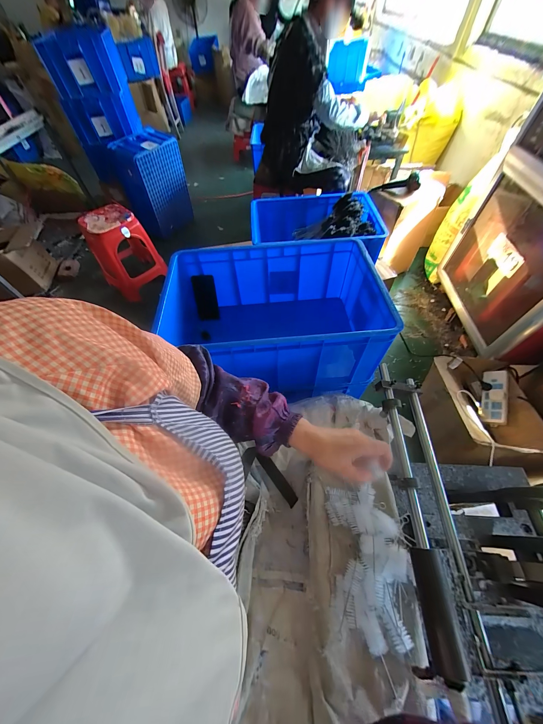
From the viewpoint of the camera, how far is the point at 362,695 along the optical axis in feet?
1.12

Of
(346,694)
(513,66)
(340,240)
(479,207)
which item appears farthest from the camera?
(513,66)

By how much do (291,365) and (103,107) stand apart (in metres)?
2.48

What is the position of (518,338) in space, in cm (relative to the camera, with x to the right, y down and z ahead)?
(100.6, -9.7, 101.6)

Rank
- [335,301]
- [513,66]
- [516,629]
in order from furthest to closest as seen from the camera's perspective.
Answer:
[513,66] → [335,301] → [516,629]

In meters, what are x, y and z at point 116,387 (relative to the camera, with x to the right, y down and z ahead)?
(-0.129, 0.021, 0.209)

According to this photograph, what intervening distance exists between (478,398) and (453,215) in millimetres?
1222

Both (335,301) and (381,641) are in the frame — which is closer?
(381,641)

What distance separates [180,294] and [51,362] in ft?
2.61

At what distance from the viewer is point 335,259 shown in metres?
0.88

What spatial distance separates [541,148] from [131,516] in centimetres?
229.9

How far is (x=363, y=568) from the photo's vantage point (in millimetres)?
405

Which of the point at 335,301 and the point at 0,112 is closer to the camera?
the point at 335,301

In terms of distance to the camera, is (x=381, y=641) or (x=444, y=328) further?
(x=444, y=328)

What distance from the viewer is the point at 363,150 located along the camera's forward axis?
1.44 metres

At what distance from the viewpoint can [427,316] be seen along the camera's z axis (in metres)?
1.63

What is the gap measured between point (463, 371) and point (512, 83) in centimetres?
193.3

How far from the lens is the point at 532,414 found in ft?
3.07

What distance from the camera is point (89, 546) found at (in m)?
0.11

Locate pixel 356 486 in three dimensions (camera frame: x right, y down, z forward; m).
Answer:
(0.160, 0.235, 0.472)

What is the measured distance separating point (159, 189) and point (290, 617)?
264.4cm

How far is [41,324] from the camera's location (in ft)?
0.61

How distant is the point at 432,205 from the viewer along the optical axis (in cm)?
142.5
